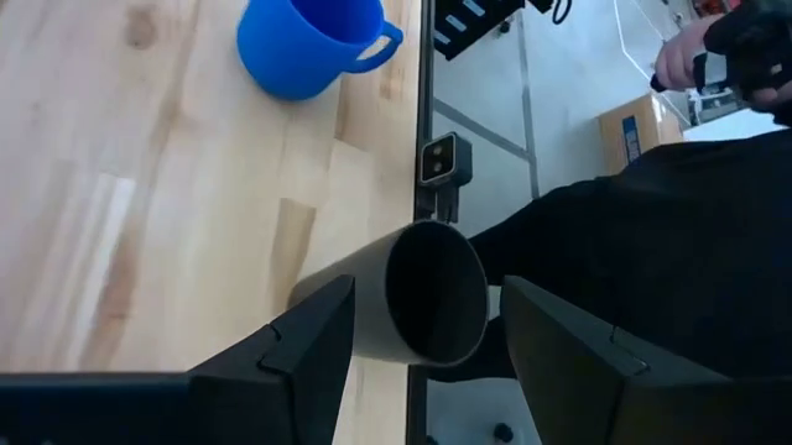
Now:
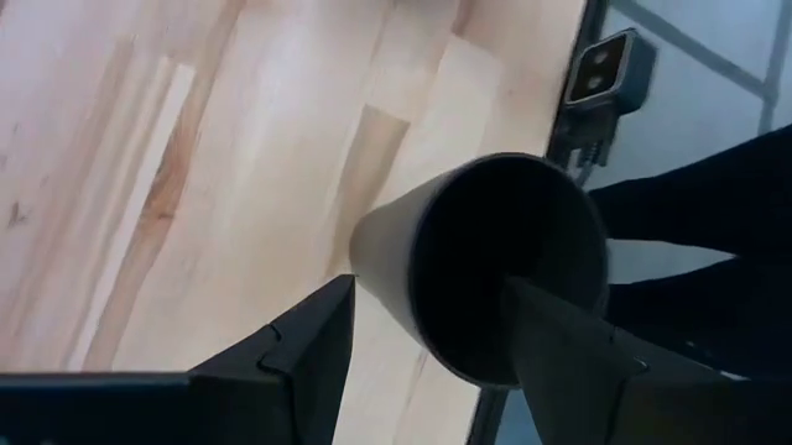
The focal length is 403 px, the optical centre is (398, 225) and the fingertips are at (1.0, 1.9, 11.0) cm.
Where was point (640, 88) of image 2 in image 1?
[467, 169]
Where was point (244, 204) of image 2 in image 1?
[192, 294]
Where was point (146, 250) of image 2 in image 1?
[102, 353]
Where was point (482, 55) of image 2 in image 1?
[358, 152]
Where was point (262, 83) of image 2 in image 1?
[195, 189]
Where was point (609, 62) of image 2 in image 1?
[444, 153]
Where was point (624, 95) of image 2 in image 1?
[459, 175]
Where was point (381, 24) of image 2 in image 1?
[283, 136]
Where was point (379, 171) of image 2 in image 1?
[299, 248]
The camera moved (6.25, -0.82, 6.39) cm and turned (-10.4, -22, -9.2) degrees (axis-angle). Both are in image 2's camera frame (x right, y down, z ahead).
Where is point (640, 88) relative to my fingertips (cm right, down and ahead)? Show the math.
Match in image 1: (467, 169)
Lens distortion: small, but the parallax is too slight for a reliable depth
Depth ≈ 28.4 cm
Right of the camera ≈ 17.3 cm
Down from the camera ≈ -9.8 cm
From the fingertips = (right, down, depth) − fingertips = (17.3, -9.8, 28.4) − (1.0, 1.9, 11.0) = (16.3, -11.7, 17.4) cm
Is that point where the fingertips would close? no
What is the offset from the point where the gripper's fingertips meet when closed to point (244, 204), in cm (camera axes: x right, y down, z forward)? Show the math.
Match in image 1: (192, 294)
Lens distortion: small
With the camera's turn undone = (192, 294) rotated by (10.4, 22, 9.2) degrees = (361, 198)
Disparity in x = 361 − 244 = 117 px
Pixels from centre = 361 − 398 = -37 px
Depth = (focal length × move right − pixels from centre × move ahead) / disparity = (403 × 6.25 − (-37) × 6.39) / 117 = (2518.75 − (-236.43)) / 117 = 2755.18 / 117 = 23.5 cm
Right of the camera = (x − centre x) × depth / focal length = (244 − 398) × 23.5 / 403 = -9.0 cm
Down from the camera = (y − centre y) × depth / focal length = (204 − 225) × 23.5 / 403 = -1.2 cm
From the fingertips = (right, down, depth) − fingertips = (-9.0, -1.2, 23.5) − (1.0, 1.9, 11.0) = (-10.0, -3.1, 12.5) cm
Is that point where the fingertips would close? no
